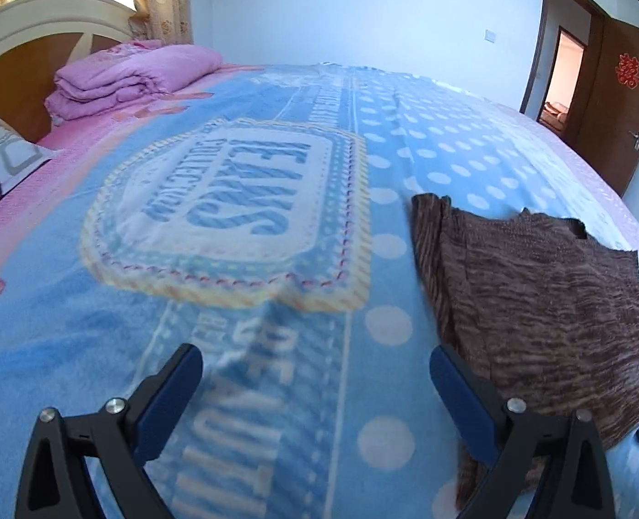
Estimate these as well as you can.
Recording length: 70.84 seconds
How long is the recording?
70.84 seconds
Depth check: which is nearer the camera, the blue dotted blanket at (x=239, y=330) or the folded pink quilt at (x=134, y=78)?
The blue dotted blanket
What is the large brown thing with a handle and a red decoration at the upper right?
It is a door.
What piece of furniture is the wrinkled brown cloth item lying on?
On the bed
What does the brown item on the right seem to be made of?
It seems to be made of a soft, textured fabric.
